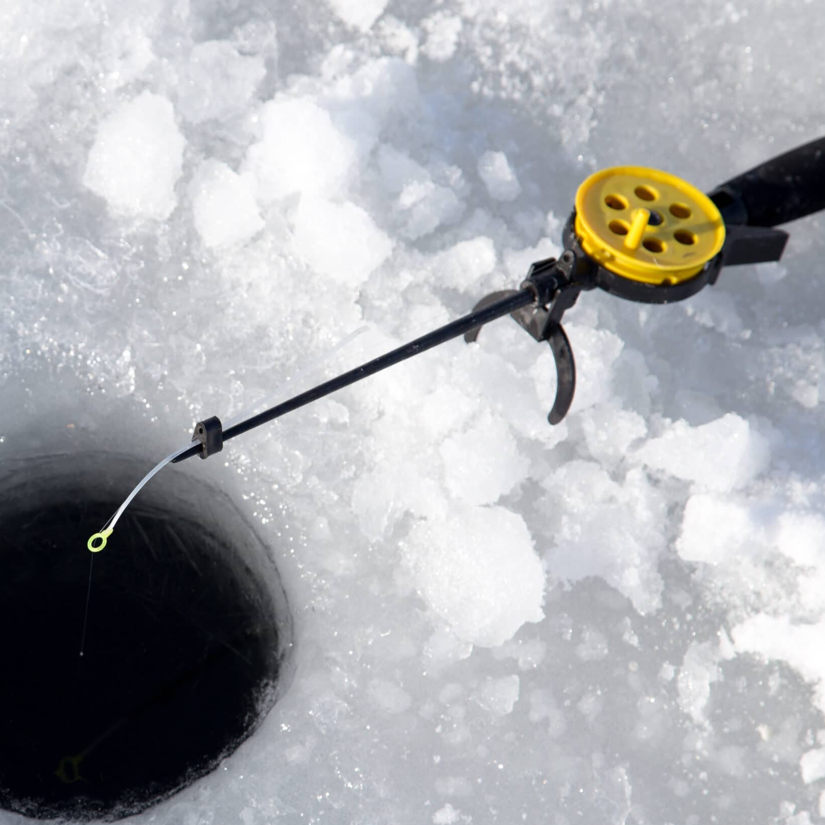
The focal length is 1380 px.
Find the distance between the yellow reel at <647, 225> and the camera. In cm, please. roughly 51.6 cm
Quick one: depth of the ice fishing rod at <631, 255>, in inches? roughly 19.9 in
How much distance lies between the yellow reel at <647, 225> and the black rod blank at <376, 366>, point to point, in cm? roughly 11.4 cm
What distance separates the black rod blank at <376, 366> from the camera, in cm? roughly 51.1 cm
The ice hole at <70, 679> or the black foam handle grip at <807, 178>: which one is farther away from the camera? the ice hole
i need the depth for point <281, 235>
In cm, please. roughly 65.7 cm
